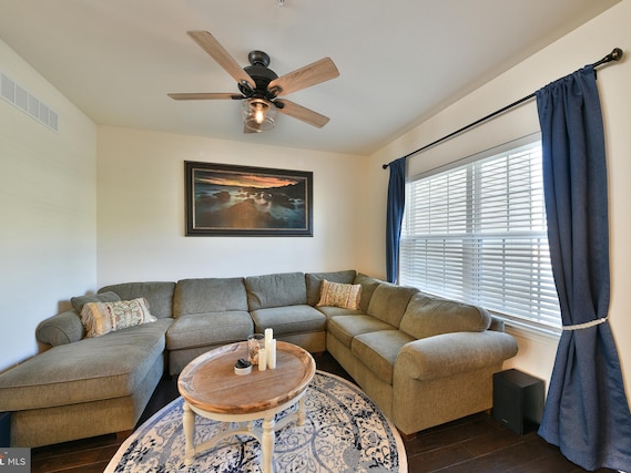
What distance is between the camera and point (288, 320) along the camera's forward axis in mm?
2723

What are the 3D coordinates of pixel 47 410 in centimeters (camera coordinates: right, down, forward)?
(-163, 106, 149)

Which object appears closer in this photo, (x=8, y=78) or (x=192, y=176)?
(x=8, y=78)

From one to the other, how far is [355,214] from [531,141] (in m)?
2.39

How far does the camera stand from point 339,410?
1936mm

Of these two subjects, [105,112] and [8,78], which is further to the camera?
[105,112]

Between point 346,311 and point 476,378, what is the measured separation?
56.8 inches

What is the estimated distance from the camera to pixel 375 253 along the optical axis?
3.73m

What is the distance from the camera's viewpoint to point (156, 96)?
2.31m

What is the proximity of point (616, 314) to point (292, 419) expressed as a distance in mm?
2062

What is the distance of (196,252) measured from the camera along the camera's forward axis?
3.23 meters

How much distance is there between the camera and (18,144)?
5.99 feet

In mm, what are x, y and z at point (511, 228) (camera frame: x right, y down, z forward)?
(1543, -62, 2052)

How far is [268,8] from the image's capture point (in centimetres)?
143

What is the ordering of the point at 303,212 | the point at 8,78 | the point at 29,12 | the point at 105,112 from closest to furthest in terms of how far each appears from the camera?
the point at 29,12 → the point at 8,78 → the point at 105,112 → the point at 303,212

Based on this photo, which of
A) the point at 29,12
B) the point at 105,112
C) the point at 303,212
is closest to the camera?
the point at 29,12

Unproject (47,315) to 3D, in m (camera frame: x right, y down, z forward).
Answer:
(-2.29, 0.67, 2.09)

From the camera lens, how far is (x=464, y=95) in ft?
7.77

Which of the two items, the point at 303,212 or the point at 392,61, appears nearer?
the point at 392,61

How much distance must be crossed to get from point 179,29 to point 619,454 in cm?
356

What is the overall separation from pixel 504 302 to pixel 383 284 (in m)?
1.16

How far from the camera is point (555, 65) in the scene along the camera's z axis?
1759 millimetres

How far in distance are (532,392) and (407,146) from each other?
2.58 m
